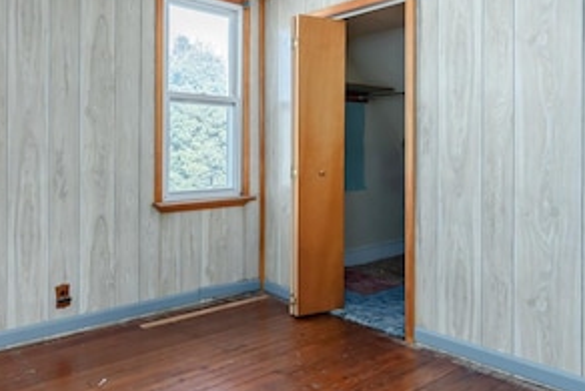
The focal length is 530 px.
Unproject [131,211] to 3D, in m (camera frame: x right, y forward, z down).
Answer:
(-1.18, 3.73, 0.12)

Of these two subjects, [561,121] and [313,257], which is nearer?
[561,121]

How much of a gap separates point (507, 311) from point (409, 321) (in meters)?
0.63

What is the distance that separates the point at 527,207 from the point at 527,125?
44cm

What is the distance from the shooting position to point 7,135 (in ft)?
10.1

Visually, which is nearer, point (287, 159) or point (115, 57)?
point (115, 57)

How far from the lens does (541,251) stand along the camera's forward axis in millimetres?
2903

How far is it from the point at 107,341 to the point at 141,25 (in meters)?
2.21

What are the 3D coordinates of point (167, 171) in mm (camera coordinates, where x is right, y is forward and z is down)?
(-983, 4011, -179)

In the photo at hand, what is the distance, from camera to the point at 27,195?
319 centimetres

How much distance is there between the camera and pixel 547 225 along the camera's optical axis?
113 inches

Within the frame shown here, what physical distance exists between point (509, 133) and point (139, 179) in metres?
2.43

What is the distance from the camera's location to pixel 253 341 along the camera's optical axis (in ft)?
11.0

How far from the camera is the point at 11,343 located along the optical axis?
310cm

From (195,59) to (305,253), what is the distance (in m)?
1.76

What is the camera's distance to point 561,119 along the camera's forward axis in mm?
2824

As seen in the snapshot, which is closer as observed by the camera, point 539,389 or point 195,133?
point 539,389

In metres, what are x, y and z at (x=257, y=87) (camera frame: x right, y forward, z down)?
(-0.32, 4.55, -0.92)

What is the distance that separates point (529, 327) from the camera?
9.61 feet

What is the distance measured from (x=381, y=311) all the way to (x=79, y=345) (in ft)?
7.21

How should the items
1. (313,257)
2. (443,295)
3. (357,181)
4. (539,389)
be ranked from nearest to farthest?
(539,389) → (443,295) → (313,257) → (357,181)

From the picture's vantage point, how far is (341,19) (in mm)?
4086

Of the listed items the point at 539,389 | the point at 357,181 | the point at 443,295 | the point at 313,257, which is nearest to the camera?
the point at 539,389
